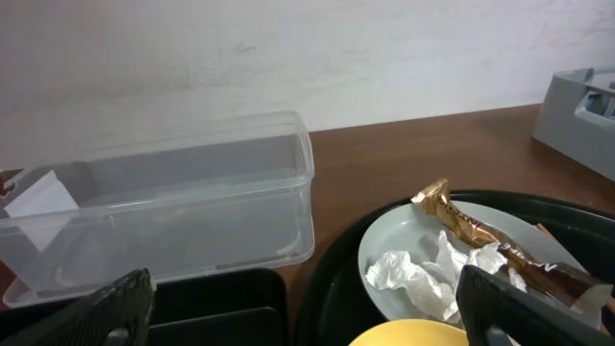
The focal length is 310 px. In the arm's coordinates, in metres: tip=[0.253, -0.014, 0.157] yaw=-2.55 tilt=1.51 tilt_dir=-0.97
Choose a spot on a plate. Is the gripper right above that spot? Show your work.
Plate: at (405, 230)
Going straight down, the gripper lands: below the image
Error right in the image: about 0.091 m
Error up in the image: about 0.199 m
Image right, in the arm's axes = (cos(yaw), sin(yaw)) = (cos(-2.55), sin(-2.55)) = (-0.830, -0.558)
Image up, in the arm's axes = (-sin(yaw), cos(yaw)) = (0.558, -0.830)
Move = error right * image right + error up * image up = 0.091 * (-0.830, -0.558) + 0.199 * (0.558, -0.830) = (0.036, -0.216) m
Target = tip + move = (0.253, -0.014) + (0.036, -0.216) = (0.289, -0.230) m
Length of the move = sqrt(0.036^2 + (-0.216)^2) = 0.219 m
Lined up (within 0.02 m)? 0.219 >= 0.02, so no
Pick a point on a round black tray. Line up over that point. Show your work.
Round black tray: at (338, 313)
Going straight down, the gripper lands: below the image
Error right in the image: about 0.013 m
Error up in the image: about 0.108 m
Image right, in the arm's axes = (cos(yaw), sin(yaw)) = (cos(-2.55), sin(-2.55)) = (-0.830, -0.558)
Image up, in the arm's axes = (-sin(yaw), cos(yaw)) = (0.558, -0.830)
Move = error right * image right + error up * image up = 0.013 * (-0.830, -0.558) + 0.108 * (0.558, -0.830) = (0.049, -0.097) m
Target = tip + move = (0.253, -0.014) + (0.049, -0.097) = (0.302, -0.111) m
Length of the move = sqrt(0.049^2 + (-0.097)^2) = 0.109 m
Already lined up (within 0.02 m)? 0.109 >= 0.02, so no
